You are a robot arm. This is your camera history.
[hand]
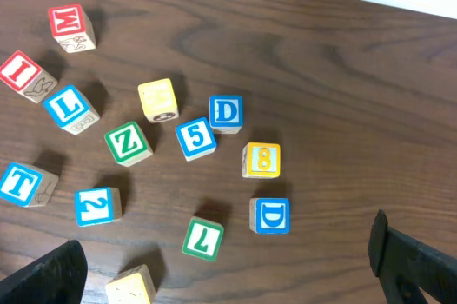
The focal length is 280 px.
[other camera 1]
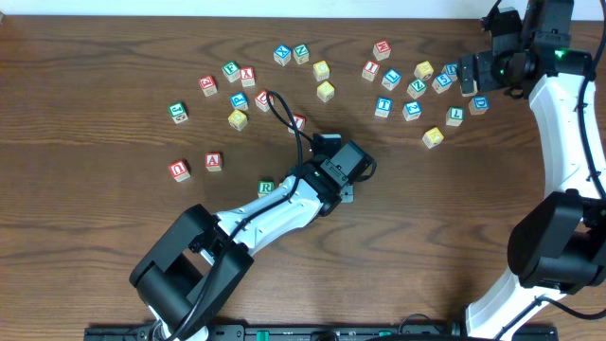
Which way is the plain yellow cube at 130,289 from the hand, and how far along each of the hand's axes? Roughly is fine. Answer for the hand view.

left 8cm; down 13cm; forward 9cm

